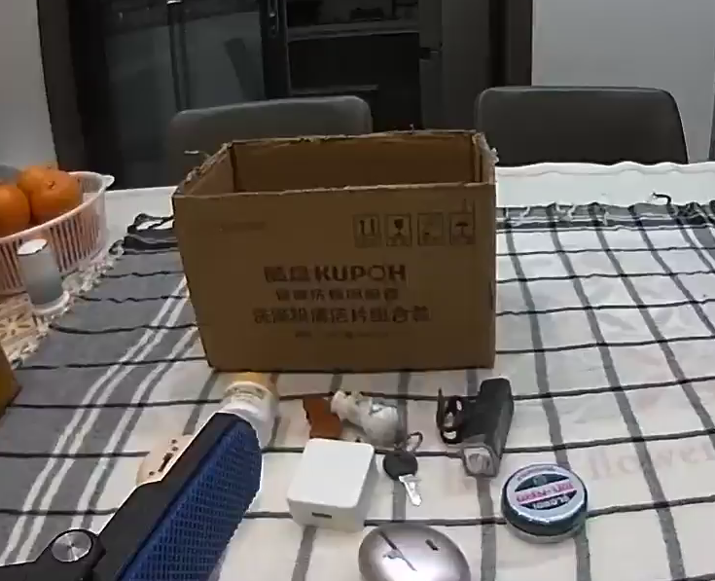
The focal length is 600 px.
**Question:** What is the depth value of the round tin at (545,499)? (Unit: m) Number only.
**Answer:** 0.307

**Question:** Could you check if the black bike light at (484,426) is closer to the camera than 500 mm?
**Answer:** Yes.

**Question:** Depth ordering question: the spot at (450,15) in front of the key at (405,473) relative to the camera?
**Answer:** No.

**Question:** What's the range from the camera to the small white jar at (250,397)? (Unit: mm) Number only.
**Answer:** 392

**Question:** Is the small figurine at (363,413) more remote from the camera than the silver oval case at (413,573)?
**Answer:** Yes.

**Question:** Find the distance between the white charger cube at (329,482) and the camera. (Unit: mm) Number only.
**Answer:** 339

